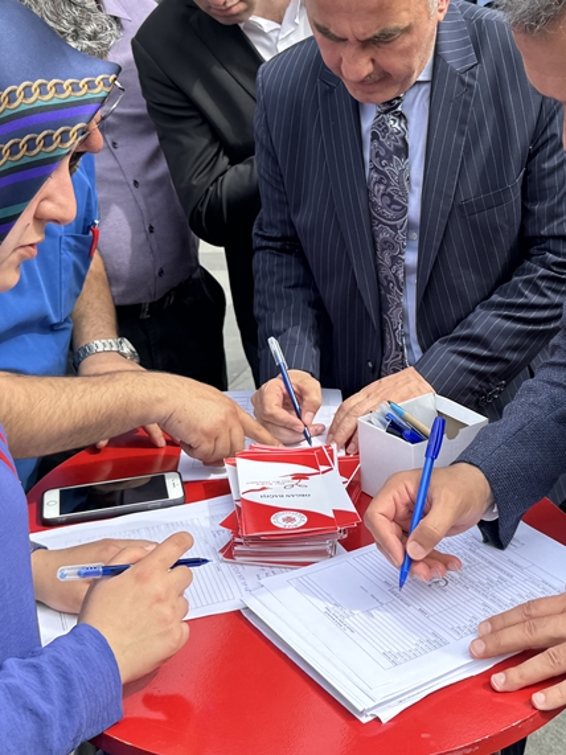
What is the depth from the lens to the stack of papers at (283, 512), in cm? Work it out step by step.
Edge pixels: (222, 524), (360, 524)
True size across the view ≈ 21.6 cm
Size in the image = 360 − 222 = 138 px
Focal length ≈ 1030 px
Depth = focal length × true size ÷ size in the image = 1030 × 21.6 ÷ 138 = 161.2 cm
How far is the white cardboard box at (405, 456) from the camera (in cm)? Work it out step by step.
Edge pixels: (360, 468), (486, 417)
True size across the view ≈ 22.7 cm
Size in the image = √((486 − 360)² + (468 − 417)²) = 136 px
Depth = focal length × true size ÷ size in the image = 1030 × 22.7 ÷ 136 = 171.9 cm
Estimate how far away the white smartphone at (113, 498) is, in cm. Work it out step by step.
Edge pixels: (40, 508), (183, 488)
True size across the view ≈ 25.8 cm
Size in the image = √((183 − 40)² + (508 − 488)²) = 144 px
Depth = focal length × true size ÷ size in the image = 1030 × 25.8 ÷ 144 = 184.5 cm
